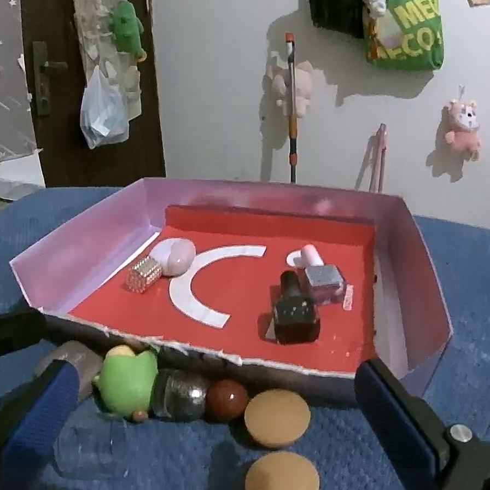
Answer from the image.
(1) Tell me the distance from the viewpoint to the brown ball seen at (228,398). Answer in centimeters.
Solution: 18.6
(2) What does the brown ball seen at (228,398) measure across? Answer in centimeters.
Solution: 2.5
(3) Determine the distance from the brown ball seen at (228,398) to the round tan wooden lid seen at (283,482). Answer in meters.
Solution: 0.061
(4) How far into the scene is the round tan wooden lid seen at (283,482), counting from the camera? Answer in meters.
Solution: 0.140
